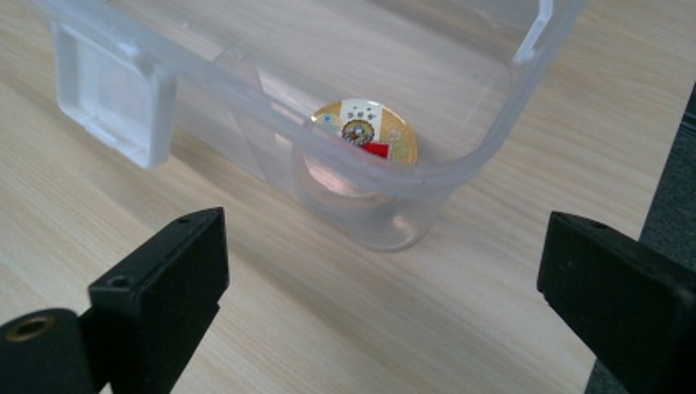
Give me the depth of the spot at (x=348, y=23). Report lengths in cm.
Approx. 27.5 centimeters

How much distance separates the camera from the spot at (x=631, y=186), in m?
Approx. 0.220 meters

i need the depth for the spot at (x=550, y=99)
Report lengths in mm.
Approx. 247 millimeters

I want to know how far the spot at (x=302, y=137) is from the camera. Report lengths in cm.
Approx. 12.3 centimeters

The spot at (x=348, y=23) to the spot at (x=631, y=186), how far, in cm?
Approx. 22.4 centimeters

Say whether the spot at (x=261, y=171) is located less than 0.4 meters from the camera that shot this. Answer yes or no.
Yes

